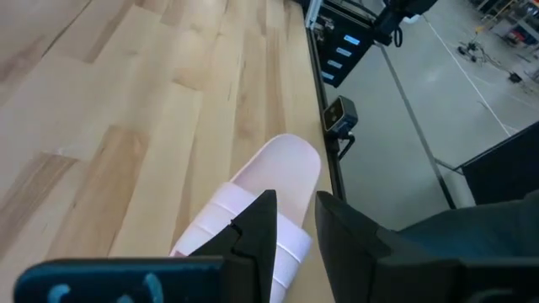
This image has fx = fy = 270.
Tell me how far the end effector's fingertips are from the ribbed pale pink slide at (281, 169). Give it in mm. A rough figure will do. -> 214 mm
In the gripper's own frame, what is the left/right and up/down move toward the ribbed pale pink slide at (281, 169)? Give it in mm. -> 1 mm right; 71 mm down
